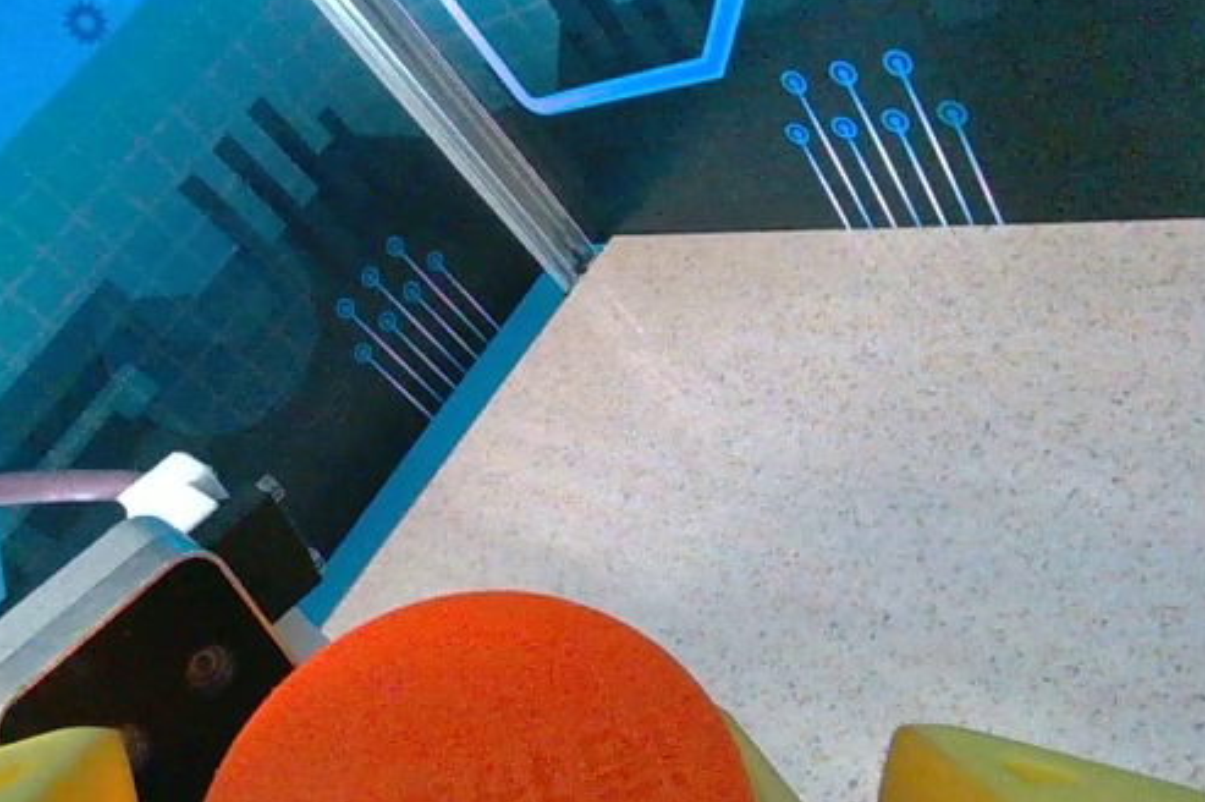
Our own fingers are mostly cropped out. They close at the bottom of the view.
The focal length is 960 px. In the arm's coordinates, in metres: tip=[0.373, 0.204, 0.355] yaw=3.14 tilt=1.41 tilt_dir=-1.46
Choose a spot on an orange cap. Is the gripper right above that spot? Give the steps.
Orange cap: at (494, 795)
Spot straight below the gripper: (504, 776)
Offset right in the image ≈ 0.006 m
Offset up in the image ≈ -0.008 m
Image right, in the arm's axes = (cos(yaw), sin(yaw)) = (cos(3.14), sin(3.14)) = (-1.000, 0.002)
Image up, in the arm's axes = (-sin(yaw), cos(yaw)) = (-0.002, -1.000)
Move = offset right × image right + offset up × image up = 0.006 × (-1.000, 0.002) + (-0.008) × (-0.002, -1.000) = (-0.006, 0.008) m
New position = tip + move = (0.373, 0.204) + (-0.006, 0.008) = (0.367, 0.212) m
Length of the move = √((-0.006)² + 0.008²) = 0.010 m
Lined up (within 0.02 m)? 0.010 < 0.02, so yes
